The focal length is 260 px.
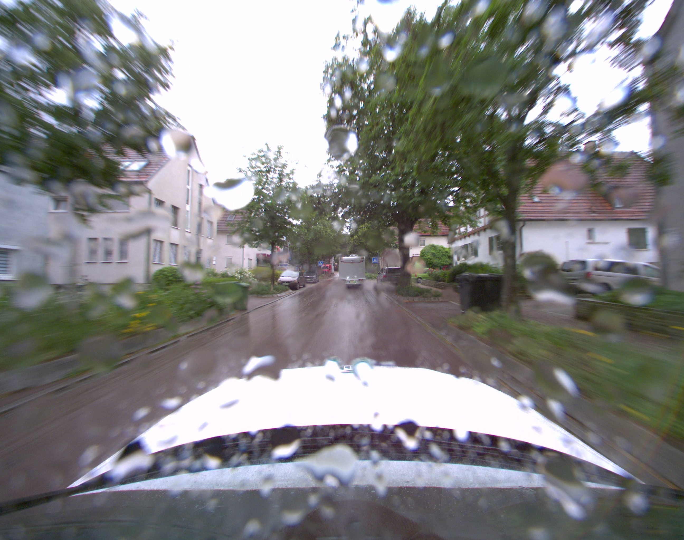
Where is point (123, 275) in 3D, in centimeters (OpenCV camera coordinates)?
(-1412, 44, 1616)

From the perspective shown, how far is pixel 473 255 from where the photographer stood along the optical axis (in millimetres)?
21346

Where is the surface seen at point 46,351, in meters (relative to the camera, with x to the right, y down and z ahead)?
(-4.65, 1.26, 3.96)

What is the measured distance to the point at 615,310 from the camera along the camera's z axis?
6302mm

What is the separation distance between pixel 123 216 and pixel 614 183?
2363cm

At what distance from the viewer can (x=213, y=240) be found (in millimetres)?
23991

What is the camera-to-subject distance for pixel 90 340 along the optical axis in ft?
14.6

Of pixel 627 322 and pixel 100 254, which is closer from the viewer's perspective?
pixel 627 322

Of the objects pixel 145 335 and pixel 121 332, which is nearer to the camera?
pixel 121 332

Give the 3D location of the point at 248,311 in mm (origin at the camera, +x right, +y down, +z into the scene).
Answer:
(-3837, 1644, 10009)

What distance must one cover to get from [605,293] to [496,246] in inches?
464

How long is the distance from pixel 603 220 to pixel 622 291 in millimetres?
12831

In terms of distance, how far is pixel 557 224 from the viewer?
15.8m

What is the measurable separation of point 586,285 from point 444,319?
32.8 ft

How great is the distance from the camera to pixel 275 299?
13.5m

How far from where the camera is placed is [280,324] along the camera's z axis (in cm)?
730

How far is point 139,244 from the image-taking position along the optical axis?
16190 millimetres

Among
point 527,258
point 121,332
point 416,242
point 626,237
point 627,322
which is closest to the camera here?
point 121,332

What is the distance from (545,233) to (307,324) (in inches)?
640

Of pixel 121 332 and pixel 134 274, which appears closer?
pixel 121 332

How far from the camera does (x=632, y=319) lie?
234 inches

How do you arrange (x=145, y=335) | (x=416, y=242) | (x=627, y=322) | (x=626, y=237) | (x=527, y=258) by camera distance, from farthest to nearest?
(x=416, y=242)
(x=626, y=237)
(x=527, y=258)
(x=627, y=322)
(x=145, y=335)

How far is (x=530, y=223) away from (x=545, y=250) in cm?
188
